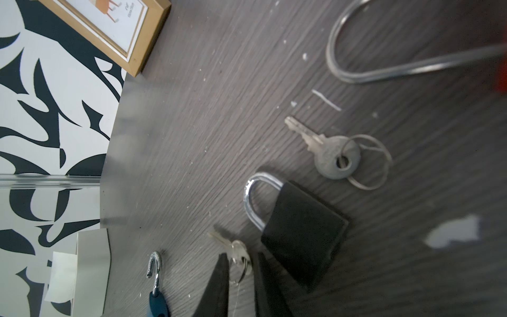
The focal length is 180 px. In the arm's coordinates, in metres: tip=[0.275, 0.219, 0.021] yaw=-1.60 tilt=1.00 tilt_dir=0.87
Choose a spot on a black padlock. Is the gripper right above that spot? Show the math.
Black padlock: pixel (303, 231)
Going straight down, the gripper lands at: (251, 257)
Error right in the picture ≈ 0.037 m
Error up in the picture ≈ 0.022 m
Picture right, in the arm's axes = (cos(yaw), sin(yaw)) = (cos(-1.60), sin(-1.60)) = (-0.029, -1.000)
Picture up, in the arm's axes = (-sin(yaw), cos(yaw)) = (1.000, -0.029)
Move = error right × picture right + error up × picture up = 0.037 × (-0.029, -1.000) + 0.022 × (1.000, -0.029) = (0.021, -0.038) m
Target = tip + move = (0.275, 0.219) + (0.021, -0.038) = (0.296, 0.181) m
Distance to move = √(0.021² + (-0.038)²) = 0.043 m
Lined up (within 0.02 m)? 0.043 ≥ 0.02, so no
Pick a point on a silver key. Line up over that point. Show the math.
Silver key: pixel (324, 147)
Going straight down, the gripper lands at: (251, 257)
Error right in the picture ≈ 0.041 m
Error up in the picture ≈ 0.054 m
Picture right, in the arm's axes = (cos(yaw), sin(yaw)) = (cos(-1.60), sin(-1.60)) = (-0.029, -1.000)
Picture up, in the arm's axes = (-sin(yaw), cos(yaw)) = (1.000, -0.029)
Move = error right × picture right + error up × picture up = 0.041 × (-0.029, -1.000) + 0.054 × (1.000, -0.029) = (0.053, -0.043) m
Target = tip + move = (0.275, 0.219) + (0.053, -0.043) = (0.328, 0.176) m
Distance to move = √(0.053² + (-0.043)²) = 0.068 m
Lined up already (within 0.02 m)? 0.068 ≥ 0.02, so no
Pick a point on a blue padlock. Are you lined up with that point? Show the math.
Blue padlock: pixel (157, 307)
Going straight down, the gripper lands at: (251, 257)
Error right in the picture ≈ -0.122 m
Error up in the picture ≈ -0.079 m
Picture right, in the arm's axes = (cos(yaw), sin(yaw)) = (cos(-1.60), sin(-1.60)) = (-0.029, -1.000)
Picture up, in the arm's axes = (-sin(yaw), cos(yaw)) = (1.000, -0.029)
Move = error right × picture right + error up × picture up = -0.122 × (-0.029, -1.000) + (-0.079) × (1.000, -0.029) = (-0.075, 0.124) m
Target = tip + move = (0.275, 0.219) + (-0.075, 0.124) = (0.200, 0.343) m
Distance to move = √((-0.075)² + 0.124²) = 0.145 m
Lined up (within 0.02 m)? 0.145 ≥ 0.02, so no
